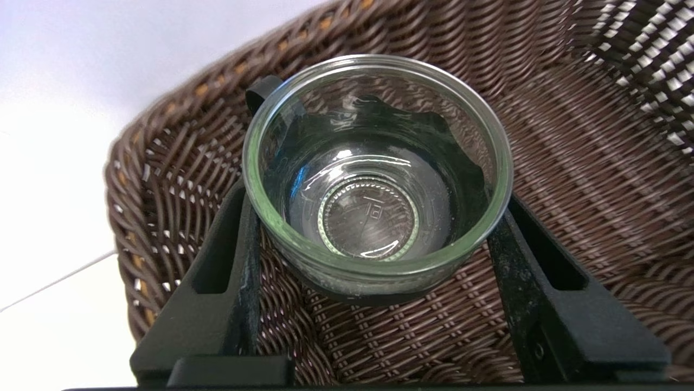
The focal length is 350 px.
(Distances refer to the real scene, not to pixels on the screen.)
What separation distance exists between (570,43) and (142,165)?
24.6 centimetres

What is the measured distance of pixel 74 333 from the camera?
258mm

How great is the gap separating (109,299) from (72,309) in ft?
0.11

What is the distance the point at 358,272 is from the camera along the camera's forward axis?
85 mm

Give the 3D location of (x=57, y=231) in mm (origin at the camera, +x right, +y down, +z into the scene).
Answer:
(-186, 21, 223)

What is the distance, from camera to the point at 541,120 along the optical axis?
21.0cm

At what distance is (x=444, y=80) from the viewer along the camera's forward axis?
0.375ft

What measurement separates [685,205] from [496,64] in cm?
12.4

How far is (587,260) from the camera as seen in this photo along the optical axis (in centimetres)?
18.4

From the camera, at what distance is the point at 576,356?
0.07 meters

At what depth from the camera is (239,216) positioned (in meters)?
0.11

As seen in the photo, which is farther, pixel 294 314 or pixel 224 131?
pixel 294 314

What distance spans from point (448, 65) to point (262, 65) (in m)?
0.10

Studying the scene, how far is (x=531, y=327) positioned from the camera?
86mm

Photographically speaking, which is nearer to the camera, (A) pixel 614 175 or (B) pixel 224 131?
(B) pixel 224 131

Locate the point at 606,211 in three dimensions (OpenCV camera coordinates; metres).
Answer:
(0.142, 0.007, 0.189)

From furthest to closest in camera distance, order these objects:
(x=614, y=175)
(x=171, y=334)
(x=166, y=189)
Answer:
(x=614, y=175)
(x=166, y=189)
(x=171, y=334)
